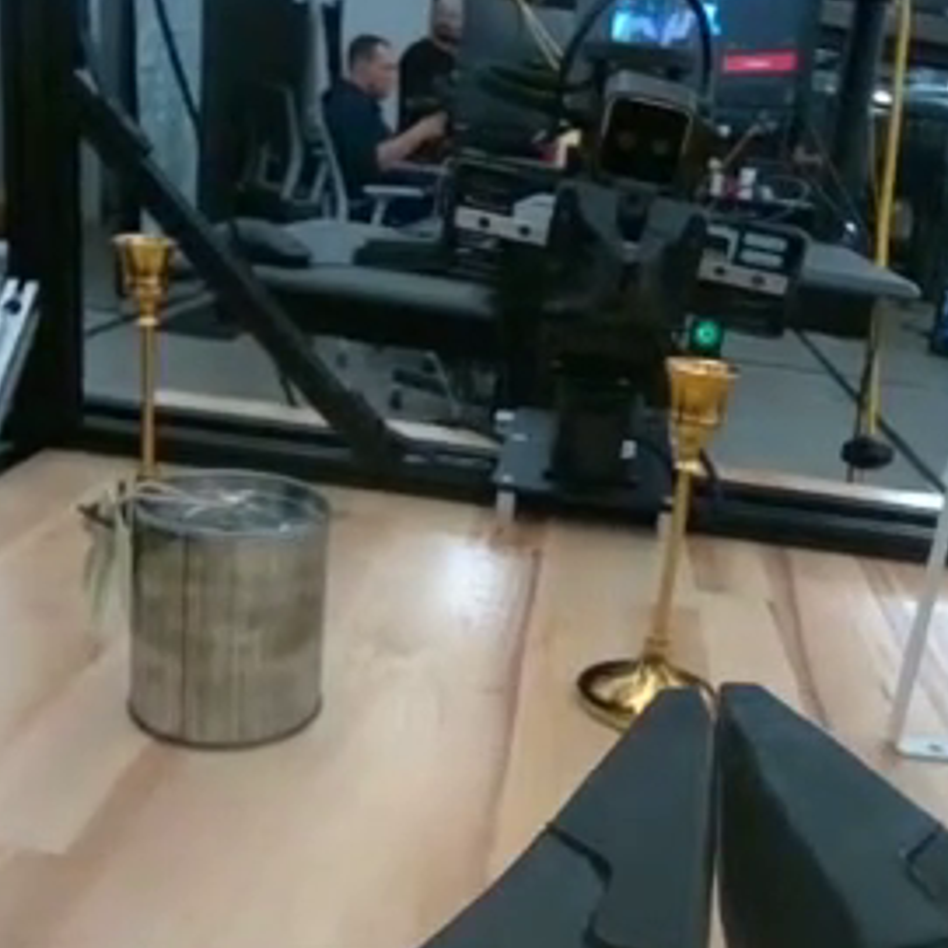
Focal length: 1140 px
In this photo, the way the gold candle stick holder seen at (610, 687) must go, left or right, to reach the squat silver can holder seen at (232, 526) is left.
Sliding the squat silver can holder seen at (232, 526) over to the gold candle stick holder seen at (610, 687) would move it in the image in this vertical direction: down.
